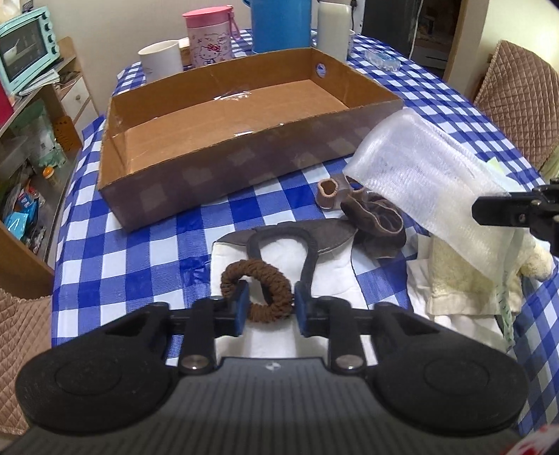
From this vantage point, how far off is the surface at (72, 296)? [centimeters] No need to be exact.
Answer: I'd say 19 centimeters.
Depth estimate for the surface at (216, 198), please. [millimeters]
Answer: I'd say 256 millimeters.
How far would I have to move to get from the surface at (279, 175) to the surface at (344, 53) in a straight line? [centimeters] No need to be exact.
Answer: About 39 centimeters, straight-line.
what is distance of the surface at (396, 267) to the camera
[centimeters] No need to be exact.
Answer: 21 centimeters from the camera.
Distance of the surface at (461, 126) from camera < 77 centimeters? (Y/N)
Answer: Y
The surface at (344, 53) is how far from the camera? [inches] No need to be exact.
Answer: 18 inches from the camera.
